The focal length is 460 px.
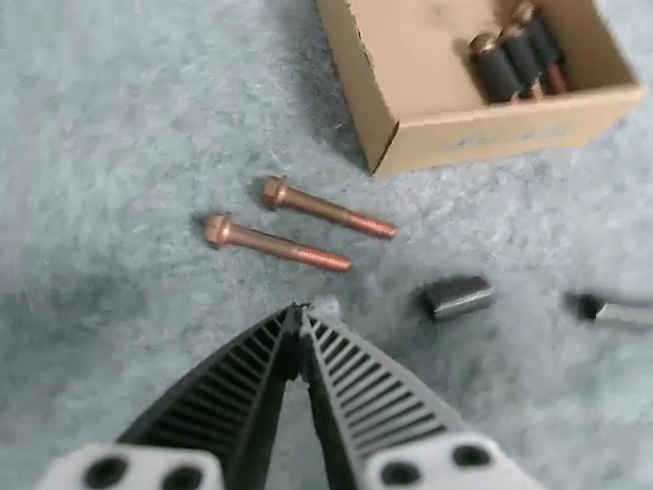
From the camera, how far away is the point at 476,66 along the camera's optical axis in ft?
0.985

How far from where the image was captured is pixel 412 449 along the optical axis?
0.075 metres

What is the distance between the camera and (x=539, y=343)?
24.4 centimetres

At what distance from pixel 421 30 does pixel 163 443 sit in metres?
0.303

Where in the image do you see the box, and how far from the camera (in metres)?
[423,138], 0.233 metres

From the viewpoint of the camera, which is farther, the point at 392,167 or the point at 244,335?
the point at 392,167

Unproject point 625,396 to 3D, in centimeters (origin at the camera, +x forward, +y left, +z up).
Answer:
(23.9, -15.5, -7.9)

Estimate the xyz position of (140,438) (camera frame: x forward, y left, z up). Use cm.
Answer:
(8.1, 3.3, -3.4)

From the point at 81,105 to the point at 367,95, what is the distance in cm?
15.7

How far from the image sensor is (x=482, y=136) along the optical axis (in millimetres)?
248

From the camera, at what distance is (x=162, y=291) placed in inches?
8.92

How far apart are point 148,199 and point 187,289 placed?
0.175ft

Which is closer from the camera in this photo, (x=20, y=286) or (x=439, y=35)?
(x=20, y=286)

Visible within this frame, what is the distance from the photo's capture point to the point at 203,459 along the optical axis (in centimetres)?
7.2

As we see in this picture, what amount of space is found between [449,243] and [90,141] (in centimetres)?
20.3

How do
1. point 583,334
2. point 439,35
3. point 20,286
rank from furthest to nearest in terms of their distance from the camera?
point 439,35
point 583,334
point 20,286

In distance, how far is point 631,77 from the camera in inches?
10.28

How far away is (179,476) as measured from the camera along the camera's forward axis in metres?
0.071
